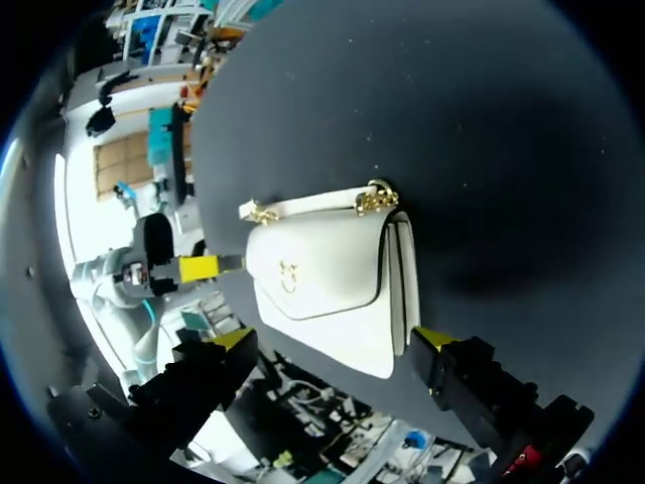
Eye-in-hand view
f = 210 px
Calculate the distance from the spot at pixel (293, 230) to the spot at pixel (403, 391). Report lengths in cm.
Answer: The spot at pixel (293, 230) and the spot at pixel (403, 391) are 23.0 centimetres apart.
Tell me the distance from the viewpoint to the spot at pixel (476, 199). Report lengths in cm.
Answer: The distance from the camera to the spot at pixel (476, 199) is 11.9 centimetres.
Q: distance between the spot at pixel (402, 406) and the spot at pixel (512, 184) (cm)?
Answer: From the spot at pixel (402, 406) to the spot at pixel (512, 184) it is 28.5 centimetres.
